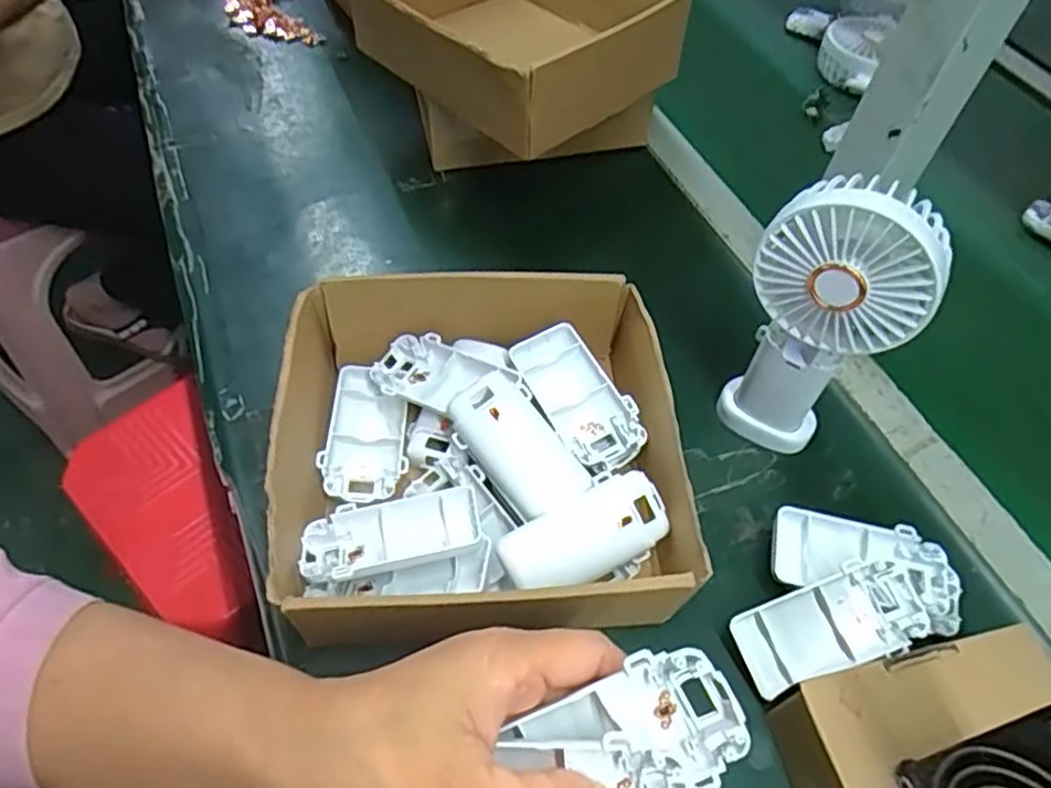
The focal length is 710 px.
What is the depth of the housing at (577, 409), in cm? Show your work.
Opposite edges: (530, 337), (630, 462)
Real size ≈ 9.9 cm
Size in the image = √((630 − 530)² + (462 − 337)²) = 160 px
Distance = focal length × real size / size in the image = 710 × 9.9 / 160 = 43.9 cm
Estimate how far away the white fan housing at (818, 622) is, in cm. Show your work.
Opposite edges: (744, 663), (914, 593)
Real size ≈ 9.7 cm
Size in the image = √((914 − 744)² + (663 − 593)²) = 184 px
Distance = focal length × real size / size in the image = 710 × 9.7 / 184 = 37.4 cm
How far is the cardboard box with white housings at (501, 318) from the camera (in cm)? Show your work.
Opposite edges: (266, 462), (685, 462)
Real size ≈ 24.5 cm
Size in the image = 685 − 266 = 419 px
Distance = focal length × real size / size in the image = 710 × 24.5 / 419 = 41.5 cm
